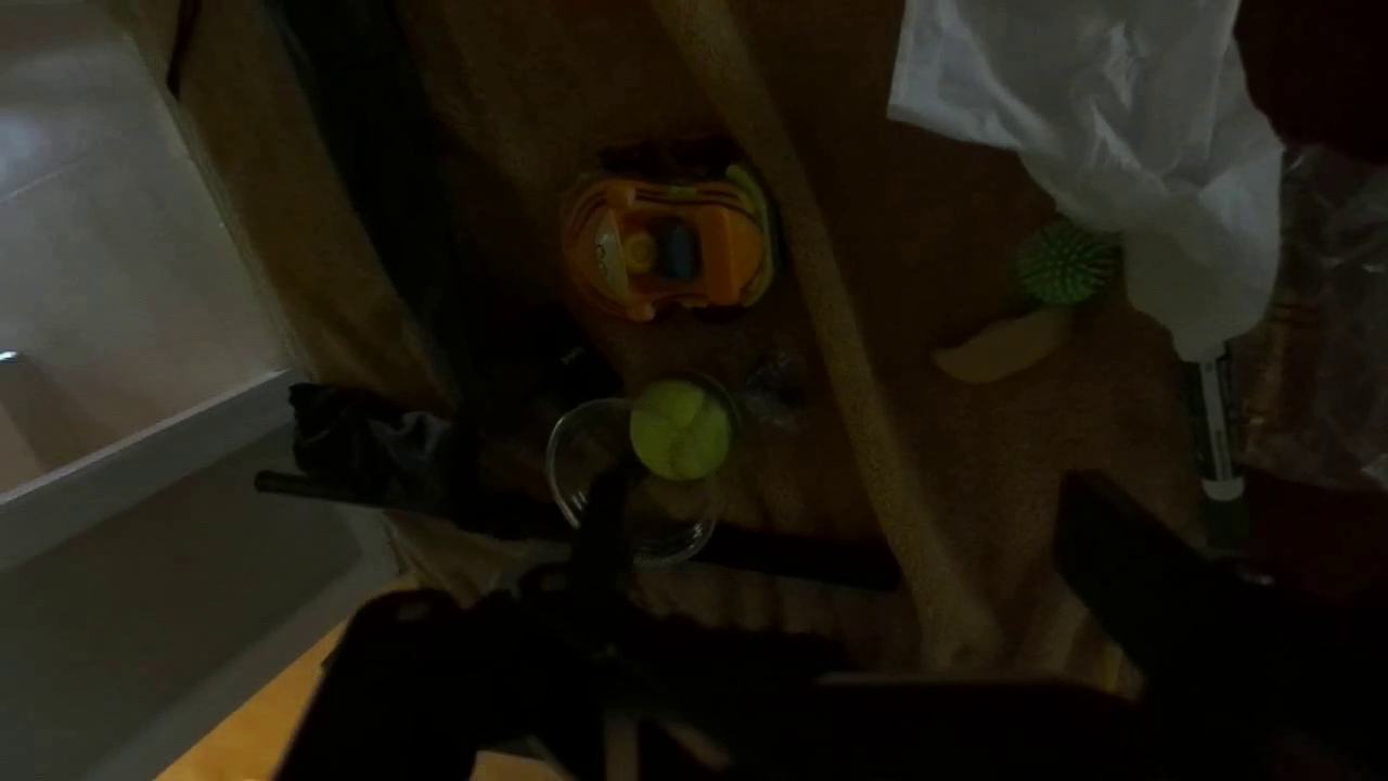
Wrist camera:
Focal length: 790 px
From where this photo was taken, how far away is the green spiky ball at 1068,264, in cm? The camera is 35 cm from the green spiky ball at 1068,264.
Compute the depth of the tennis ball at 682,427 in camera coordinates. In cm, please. 45 cm or so.
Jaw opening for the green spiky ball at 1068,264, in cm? Somewhere near 4 cm.
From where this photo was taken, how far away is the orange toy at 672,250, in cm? About 40 cm.
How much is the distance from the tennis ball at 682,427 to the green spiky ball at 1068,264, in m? Roughly 0.21 m.
